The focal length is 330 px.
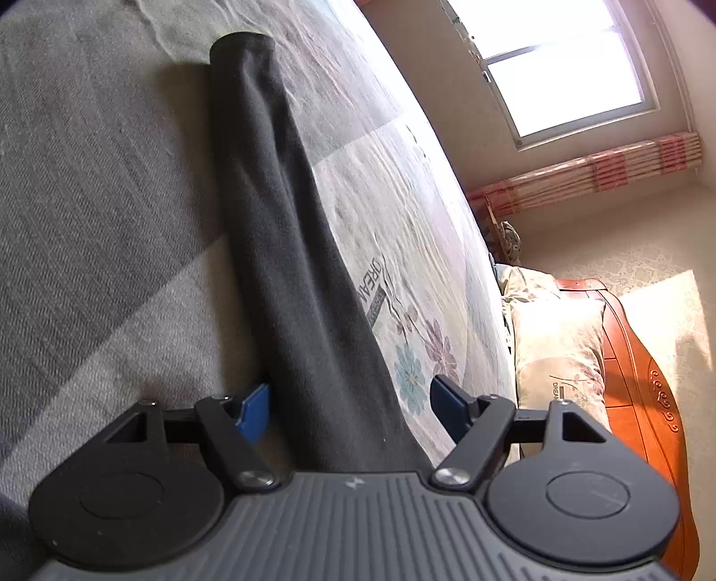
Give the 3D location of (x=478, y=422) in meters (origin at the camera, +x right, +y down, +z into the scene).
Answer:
(0.034, 0.033, 0.084)

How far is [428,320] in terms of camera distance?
0.386m

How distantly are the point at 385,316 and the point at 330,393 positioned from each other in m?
0.131

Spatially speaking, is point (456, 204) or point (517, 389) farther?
point (517, 389)

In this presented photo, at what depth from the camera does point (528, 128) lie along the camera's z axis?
6.675 feet

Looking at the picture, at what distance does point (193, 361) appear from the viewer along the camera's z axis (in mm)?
122

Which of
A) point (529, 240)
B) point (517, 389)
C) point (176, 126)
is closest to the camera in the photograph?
point (176, 126)

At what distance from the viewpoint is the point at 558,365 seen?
98.5 centimetres

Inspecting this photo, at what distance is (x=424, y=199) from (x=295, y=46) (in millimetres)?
326

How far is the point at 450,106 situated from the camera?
2.002m

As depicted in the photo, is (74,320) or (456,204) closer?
(74,320)

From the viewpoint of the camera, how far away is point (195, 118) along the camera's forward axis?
0.149 m

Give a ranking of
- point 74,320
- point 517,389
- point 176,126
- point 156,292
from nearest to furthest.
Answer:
point 74,320 < point 156,292 < point 176,126 < point 517,389

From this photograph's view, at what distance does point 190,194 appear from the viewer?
5.47 inches

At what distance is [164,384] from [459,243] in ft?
2.236

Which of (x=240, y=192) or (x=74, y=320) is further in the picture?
(x=240, y=192)

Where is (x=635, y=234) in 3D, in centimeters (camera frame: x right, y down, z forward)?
(196.3, -47.5, 169.1)

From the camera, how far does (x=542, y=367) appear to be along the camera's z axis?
102.5 cm

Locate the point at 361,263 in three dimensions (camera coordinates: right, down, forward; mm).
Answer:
(5, -32, 271)

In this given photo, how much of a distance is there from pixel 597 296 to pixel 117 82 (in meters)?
1.952

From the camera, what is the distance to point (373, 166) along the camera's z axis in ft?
1.203

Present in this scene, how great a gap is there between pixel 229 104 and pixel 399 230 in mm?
263

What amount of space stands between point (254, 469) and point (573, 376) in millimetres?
1172
